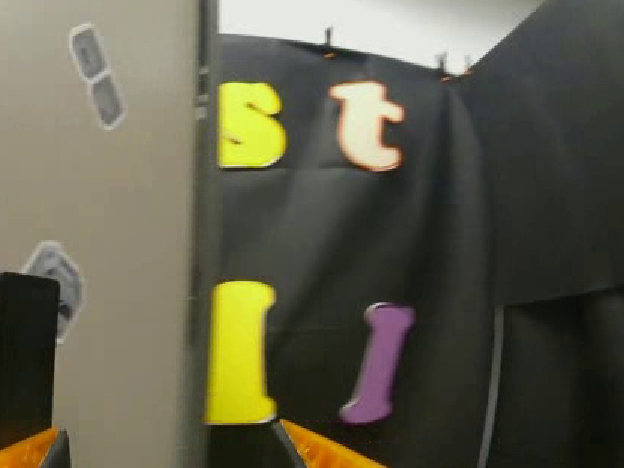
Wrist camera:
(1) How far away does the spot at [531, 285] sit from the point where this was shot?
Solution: approx. 86.5 cm
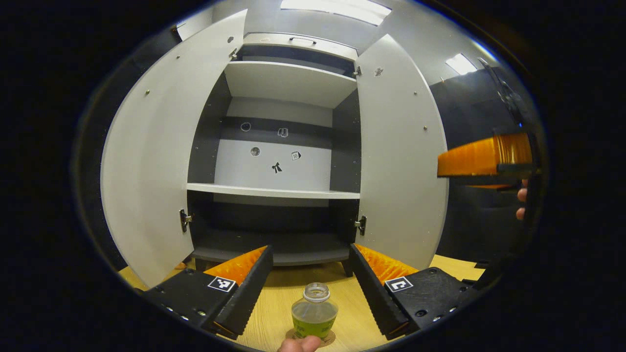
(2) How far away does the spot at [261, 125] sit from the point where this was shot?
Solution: approx. 57.9 cm
